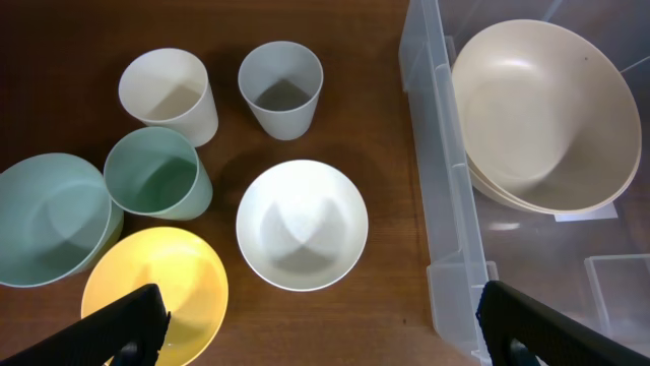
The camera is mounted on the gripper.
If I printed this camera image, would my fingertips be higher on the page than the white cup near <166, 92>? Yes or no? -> No.
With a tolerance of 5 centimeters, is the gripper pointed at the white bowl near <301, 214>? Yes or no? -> No.
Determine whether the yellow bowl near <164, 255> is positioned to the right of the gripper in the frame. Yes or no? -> No.
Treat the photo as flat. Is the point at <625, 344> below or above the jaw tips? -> Below.
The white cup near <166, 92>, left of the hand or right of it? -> Left.
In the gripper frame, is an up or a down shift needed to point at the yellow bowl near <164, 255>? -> Down.
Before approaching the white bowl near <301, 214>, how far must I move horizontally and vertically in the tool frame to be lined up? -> Left by 2.6 centimeters, down by 10.9 centimeters.
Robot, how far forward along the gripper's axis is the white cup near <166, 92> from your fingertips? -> 27.7 centimeters.
